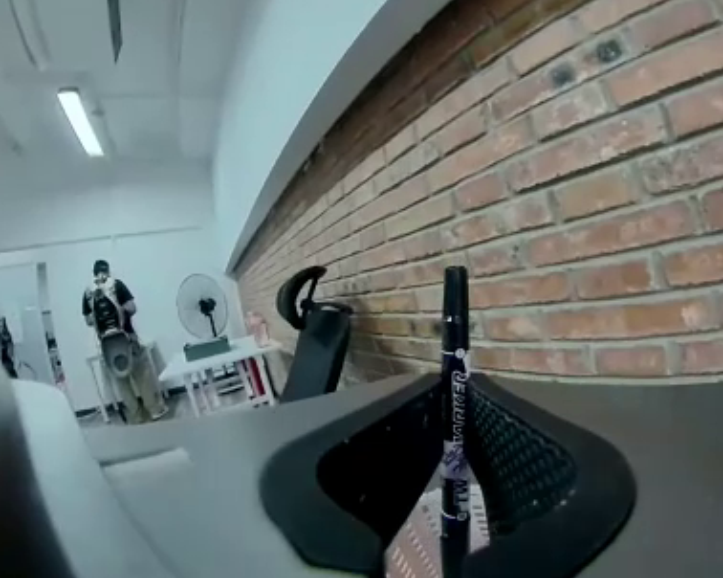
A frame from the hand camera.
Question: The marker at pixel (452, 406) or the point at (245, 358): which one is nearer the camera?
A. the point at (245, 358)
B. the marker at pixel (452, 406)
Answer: B

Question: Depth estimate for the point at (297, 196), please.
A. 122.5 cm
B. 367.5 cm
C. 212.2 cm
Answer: A

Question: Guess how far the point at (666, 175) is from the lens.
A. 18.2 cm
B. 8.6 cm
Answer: A

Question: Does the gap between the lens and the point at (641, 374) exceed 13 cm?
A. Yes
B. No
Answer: A

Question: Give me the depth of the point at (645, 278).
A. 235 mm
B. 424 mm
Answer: A

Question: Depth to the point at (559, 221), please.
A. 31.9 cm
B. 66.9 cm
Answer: A

